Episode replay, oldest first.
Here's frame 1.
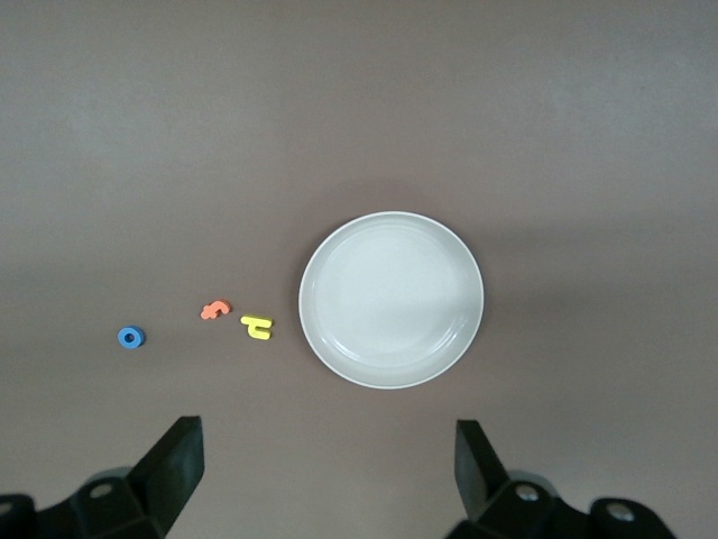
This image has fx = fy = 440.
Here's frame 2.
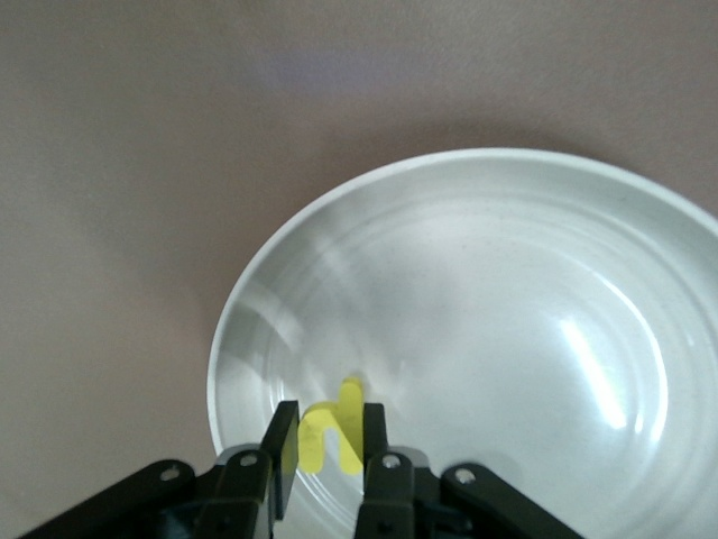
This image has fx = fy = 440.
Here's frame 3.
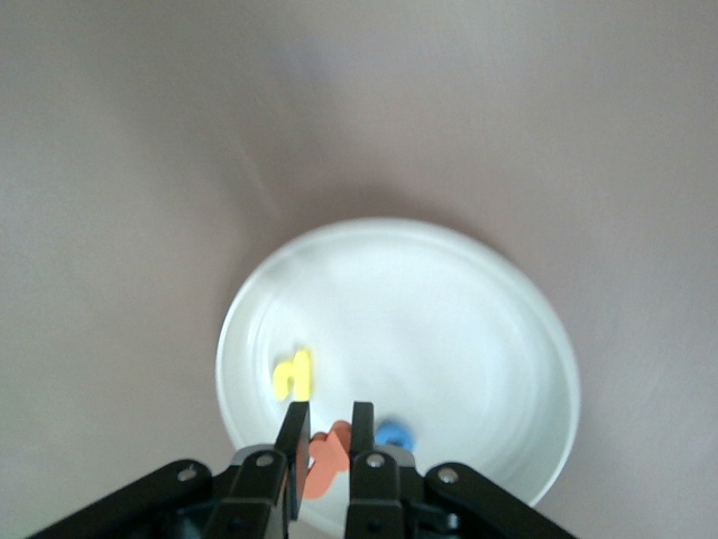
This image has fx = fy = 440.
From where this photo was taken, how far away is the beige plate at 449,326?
0.238 meters
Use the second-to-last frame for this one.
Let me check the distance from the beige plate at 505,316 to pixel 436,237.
0.037 meters
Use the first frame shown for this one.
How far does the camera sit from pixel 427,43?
0.426 meters
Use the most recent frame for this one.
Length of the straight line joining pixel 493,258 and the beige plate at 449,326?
0.048 meters
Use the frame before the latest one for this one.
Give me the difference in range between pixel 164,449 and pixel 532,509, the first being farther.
0.110 meters
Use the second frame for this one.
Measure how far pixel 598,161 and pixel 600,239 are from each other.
0.025 meters
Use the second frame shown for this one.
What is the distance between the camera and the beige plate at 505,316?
0.154 meters
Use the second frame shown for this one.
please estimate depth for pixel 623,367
0.150 meters
